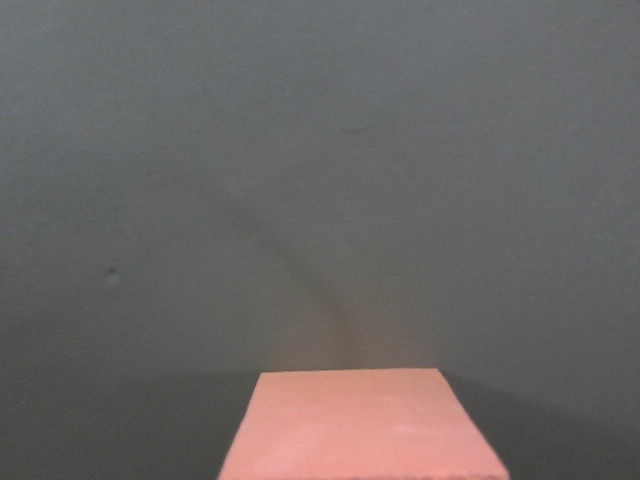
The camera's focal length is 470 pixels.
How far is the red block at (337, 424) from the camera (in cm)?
12.4
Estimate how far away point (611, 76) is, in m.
0.15
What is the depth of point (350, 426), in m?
0.12
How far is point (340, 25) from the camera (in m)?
0.15
